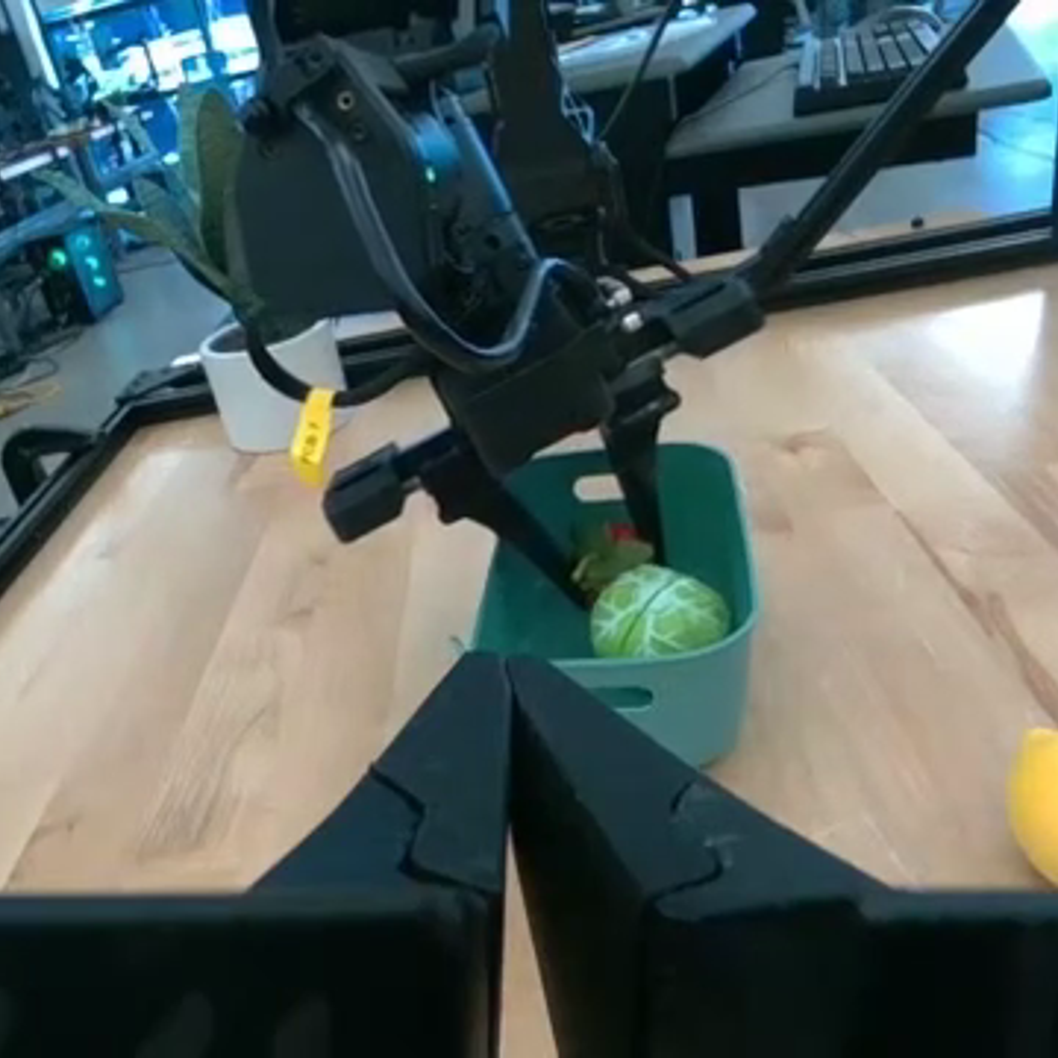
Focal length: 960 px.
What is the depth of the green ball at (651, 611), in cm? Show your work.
Physical size ≈ 4.9 cm
Edges: (592, 611), (727, 611)
Size in the image = 727 - 592 = 135 px
Depth = focal length · physical size / size in the image = 960 · 4.9 / 135 = 34.8 cm
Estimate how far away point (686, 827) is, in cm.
6.6
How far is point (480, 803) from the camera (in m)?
0.070
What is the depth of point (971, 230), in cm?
71.0
